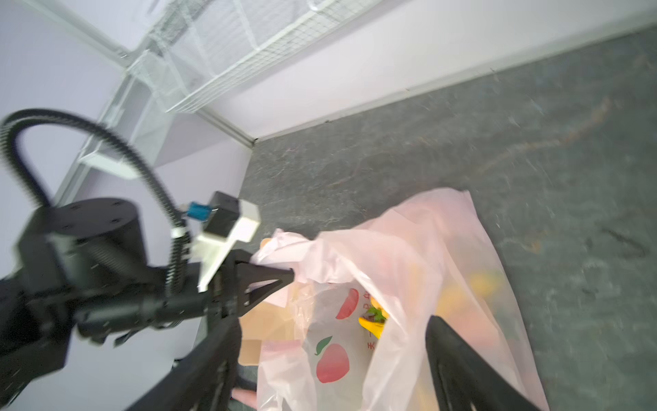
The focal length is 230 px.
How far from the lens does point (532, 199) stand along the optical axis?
0.327 metres

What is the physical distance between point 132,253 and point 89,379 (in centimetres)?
65.7

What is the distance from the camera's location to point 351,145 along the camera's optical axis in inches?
22.20

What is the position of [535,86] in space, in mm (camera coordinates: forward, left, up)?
(369, -333, 172)

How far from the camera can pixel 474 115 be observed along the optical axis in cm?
41.2

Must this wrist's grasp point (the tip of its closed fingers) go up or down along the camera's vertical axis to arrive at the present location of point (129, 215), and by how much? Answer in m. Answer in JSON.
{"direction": "up", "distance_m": 0.040}

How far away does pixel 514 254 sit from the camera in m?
0.320

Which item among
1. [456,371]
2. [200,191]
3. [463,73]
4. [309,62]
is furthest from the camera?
[200,191]

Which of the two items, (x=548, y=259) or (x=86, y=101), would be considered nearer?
(x=548, y=259)

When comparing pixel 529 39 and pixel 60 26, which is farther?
pixel 60 26

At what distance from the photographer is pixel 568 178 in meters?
0.312

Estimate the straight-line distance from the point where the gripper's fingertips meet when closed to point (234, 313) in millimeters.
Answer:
179

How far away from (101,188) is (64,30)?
37.5cm

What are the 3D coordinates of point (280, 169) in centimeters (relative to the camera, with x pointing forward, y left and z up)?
(70.9, 14.9, 9.4)

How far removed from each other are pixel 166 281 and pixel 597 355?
0.466m

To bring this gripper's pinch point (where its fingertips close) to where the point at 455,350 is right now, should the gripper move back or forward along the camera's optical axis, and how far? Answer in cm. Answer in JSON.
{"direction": "back", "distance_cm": 2.0}

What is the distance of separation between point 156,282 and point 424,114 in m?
0.501

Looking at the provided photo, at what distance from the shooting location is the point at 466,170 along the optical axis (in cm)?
39.0

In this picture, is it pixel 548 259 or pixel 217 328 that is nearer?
pixel 217 328

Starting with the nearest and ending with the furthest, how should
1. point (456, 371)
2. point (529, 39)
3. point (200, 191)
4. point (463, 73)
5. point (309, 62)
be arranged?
point (456, 371), point (529, 39), point (463, 73), point (309, 62), point (200, 191)

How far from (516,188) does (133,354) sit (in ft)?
3.088

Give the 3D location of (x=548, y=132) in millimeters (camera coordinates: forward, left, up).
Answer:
(341, -326, 96)

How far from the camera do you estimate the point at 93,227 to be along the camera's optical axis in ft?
0.594

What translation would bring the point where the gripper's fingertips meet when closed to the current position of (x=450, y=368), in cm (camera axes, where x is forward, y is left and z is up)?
(-1.7, -4.1, -0.2)

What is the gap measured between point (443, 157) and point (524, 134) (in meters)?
0.117

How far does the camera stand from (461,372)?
71mm

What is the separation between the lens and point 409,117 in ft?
1.609
